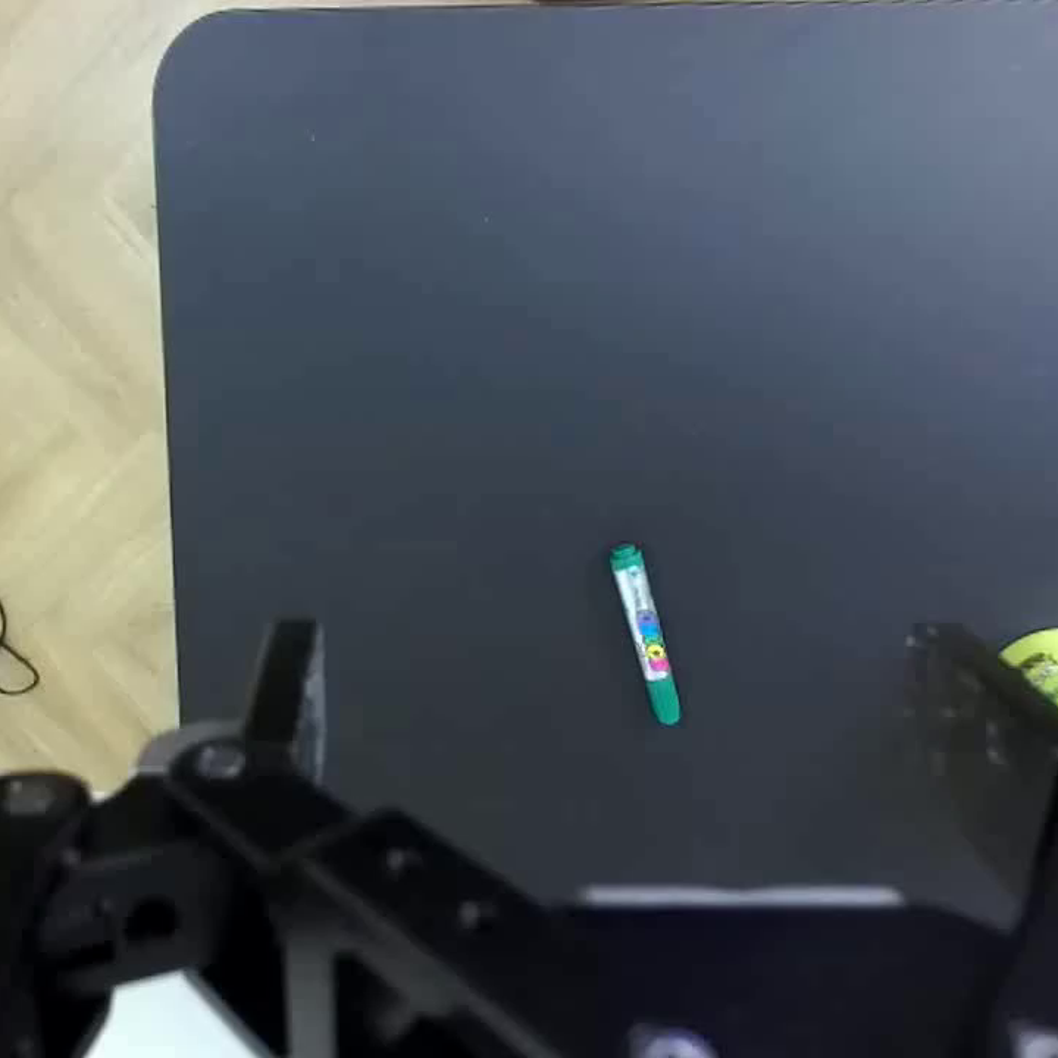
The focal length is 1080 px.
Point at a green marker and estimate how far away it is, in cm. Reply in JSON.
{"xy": [628, 563], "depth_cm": 65.1}
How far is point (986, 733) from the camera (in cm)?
13.5
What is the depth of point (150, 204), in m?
1.416
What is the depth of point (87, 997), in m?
0.112
